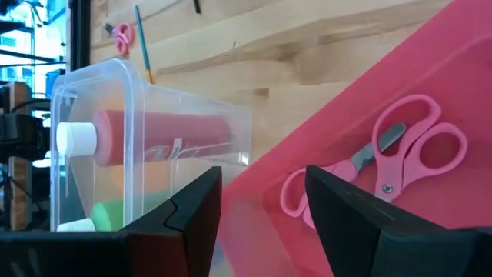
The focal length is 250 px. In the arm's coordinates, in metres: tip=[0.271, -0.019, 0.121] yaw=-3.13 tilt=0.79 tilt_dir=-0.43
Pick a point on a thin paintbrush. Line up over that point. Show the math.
Thin paintbrush: pixel (147, 65)
Where the gripper would land: (362, 154)
Error right in the image ≈ -0.346 m
Error up in the image ≈ 0.122 m
Image right, in the arm's axes = (cos(yaw), sin(yaw)) = (cos(-3.13), sin(-3.13)) = (-1.000, -0.012)
Image up, in the arm's axes = (-sin(yaw), cos(yaw)) = (0.012, -1.000)
Move = error right × image right + error up × image up = -0.346 × (-1.000, -0.012) + 0.122 × (0.012, -1.000) = (0.347, -0.118) m
New position = tip + move = (0.271, -0.019) + (0.347, -0.118) = (0.618, -0.137) m
Length of the move = √(0.347² + (-0.118)²) = 0.367 m
Lined up already (within 0.02 m)? 0.367 ≥ 0.02, so no
